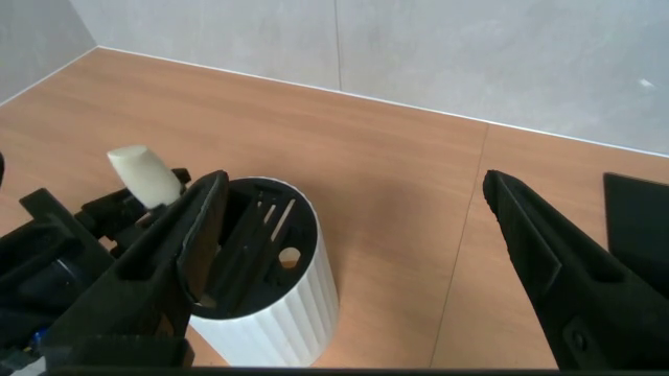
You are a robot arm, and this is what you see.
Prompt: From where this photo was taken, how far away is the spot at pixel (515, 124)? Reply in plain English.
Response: Somewhere near 63.8 centimetres.

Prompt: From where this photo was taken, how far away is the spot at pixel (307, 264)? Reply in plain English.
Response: Somewhere near 29.0 centimetres.

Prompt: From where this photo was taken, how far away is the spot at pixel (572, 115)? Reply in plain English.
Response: Somewhere near 58.3 centimetres.

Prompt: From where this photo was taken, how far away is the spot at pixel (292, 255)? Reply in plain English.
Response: Somewhere near 31.0 centimetres.

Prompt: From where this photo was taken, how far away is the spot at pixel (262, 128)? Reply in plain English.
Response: Somewhere near 74.1 centimetres.

